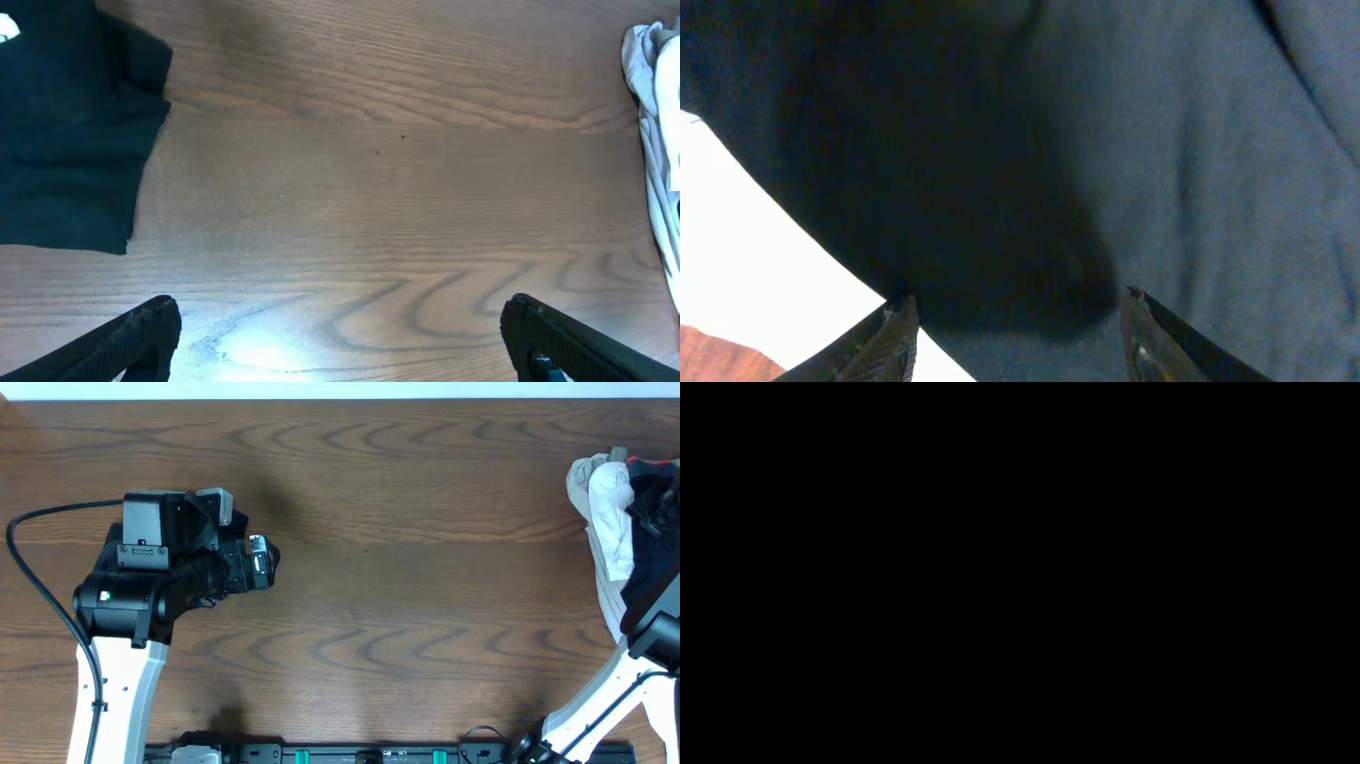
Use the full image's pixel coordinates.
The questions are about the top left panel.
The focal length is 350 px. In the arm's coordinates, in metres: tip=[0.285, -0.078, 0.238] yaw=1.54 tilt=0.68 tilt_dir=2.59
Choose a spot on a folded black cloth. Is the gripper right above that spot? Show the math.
Folded black cloth: pixel (73, 138)
Going straight down, the gripper lands at: (242, 255)
Error right in the image ≈ -0.124 m
Error up in the image ≈ 0.085 m
Image right, in the arm's axes = (cos(yaw), sin(yaw)) = (cos(1.54), sin(1.54)) = (0.031, 1.000)
Image up, in the arm's axes = (-sin(yaw), cos(yaw)) = (-1.000, 0.031)
Move = error right × image right + error up × image up = -0.124 × (0.031, 1.000) + 0.085 × (-1.000, 0.031) = (-0.089, -0.121) m
Target = tip + move = (0.285, -0.078) + (-0.089, -0.121) = (0.196, -0.199) m
Length of the move = √((-0.089)² + (-0.121)²) = 0.150 m
Lined up (within 0.02 m)? 0.150 ≥ 0.02, so no
